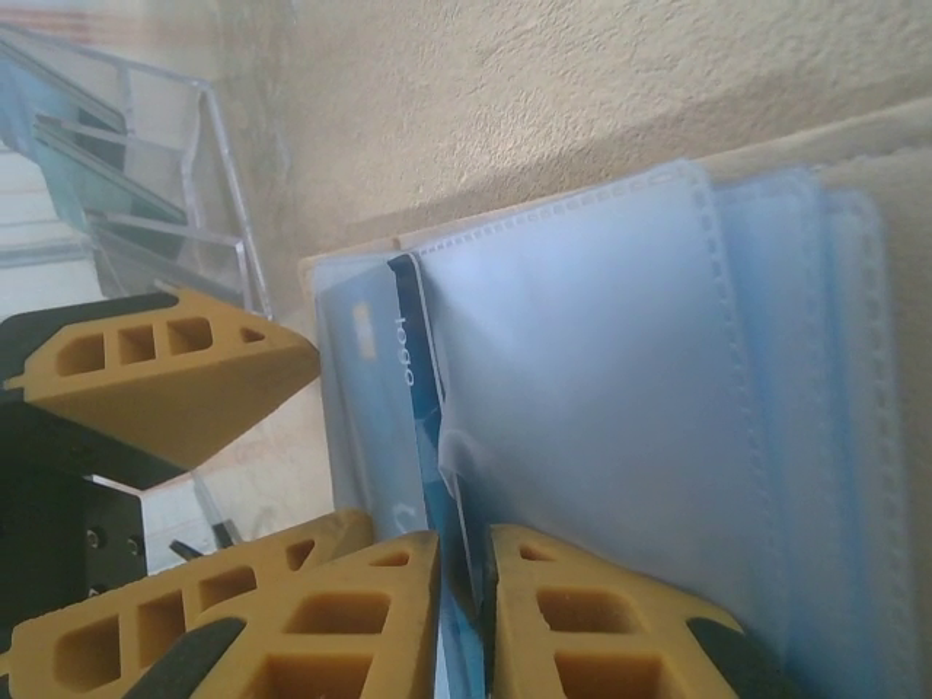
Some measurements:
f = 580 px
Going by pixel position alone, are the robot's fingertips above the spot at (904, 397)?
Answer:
No.
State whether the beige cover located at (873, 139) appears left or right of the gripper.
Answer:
The beige cover located at (873, 139)? right.
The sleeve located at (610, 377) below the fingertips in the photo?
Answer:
No.
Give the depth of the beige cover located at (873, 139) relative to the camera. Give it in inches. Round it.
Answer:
Estimated at 2 inches.
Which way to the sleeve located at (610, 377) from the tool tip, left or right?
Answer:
Right, I think.
